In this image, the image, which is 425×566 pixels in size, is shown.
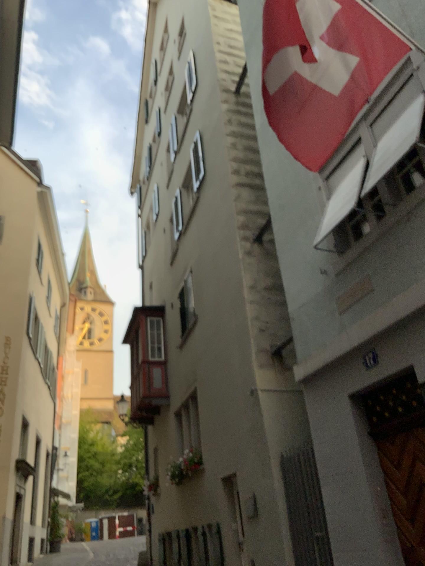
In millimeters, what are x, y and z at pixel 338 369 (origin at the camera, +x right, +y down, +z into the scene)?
(1302, 912, 4969)

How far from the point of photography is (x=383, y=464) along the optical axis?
14.9 ft

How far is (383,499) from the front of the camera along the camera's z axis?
4387 millimetres

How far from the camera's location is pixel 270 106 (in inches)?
130

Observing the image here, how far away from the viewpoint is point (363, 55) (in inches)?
131

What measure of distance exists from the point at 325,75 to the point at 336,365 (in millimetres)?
2893

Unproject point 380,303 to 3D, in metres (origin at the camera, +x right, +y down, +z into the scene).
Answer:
(1.57, 0.20, 4.50)

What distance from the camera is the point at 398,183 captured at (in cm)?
470

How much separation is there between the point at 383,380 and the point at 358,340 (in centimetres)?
42

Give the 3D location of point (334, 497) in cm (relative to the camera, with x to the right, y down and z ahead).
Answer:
(122, 218, 483)

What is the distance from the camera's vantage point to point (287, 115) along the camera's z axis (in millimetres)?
3238

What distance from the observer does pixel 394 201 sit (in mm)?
4645

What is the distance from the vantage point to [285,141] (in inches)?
126

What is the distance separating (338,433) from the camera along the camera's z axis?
4.84 meters
